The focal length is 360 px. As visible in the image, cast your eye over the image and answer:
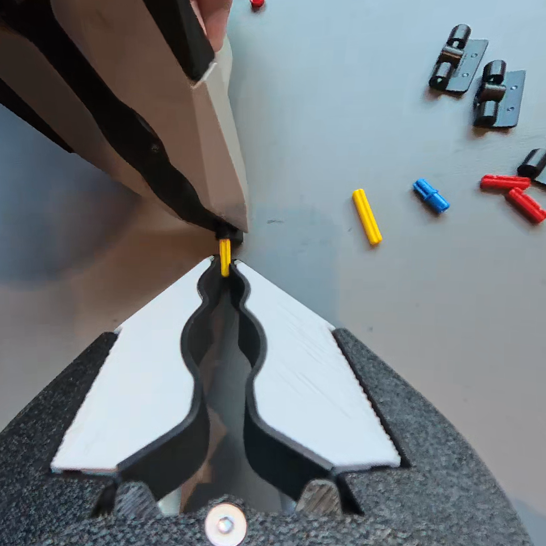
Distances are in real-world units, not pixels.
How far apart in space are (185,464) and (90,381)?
28mm

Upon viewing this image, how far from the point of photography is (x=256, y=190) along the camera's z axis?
162 millimetres

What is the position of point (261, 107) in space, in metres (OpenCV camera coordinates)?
(-0.007, -0.075, 0.170)

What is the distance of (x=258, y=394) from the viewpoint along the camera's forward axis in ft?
0.249

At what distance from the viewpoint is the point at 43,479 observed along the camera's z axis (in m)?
0.054

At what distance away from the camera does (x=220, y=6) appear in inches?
4.52

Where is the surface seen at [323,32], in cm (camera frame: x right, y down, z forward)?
(2.1, -10.8, 17.5)

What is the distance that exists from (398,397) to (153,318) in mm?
63

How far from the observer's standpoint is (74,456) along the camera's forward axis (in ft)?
0.192

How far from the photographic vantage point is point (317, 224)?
0.157 meters

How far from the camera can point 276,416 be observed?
2.81 inches

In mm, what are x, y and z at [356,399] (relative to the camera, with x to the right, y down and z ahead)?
(17, 27, 78)

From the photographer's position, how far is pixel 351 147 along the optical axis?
0.163m

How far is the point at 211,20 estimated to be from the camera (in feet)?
0.382

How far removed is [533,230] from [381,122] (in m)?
0.072

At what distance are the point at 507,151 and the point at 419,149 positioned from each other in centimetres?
3.2
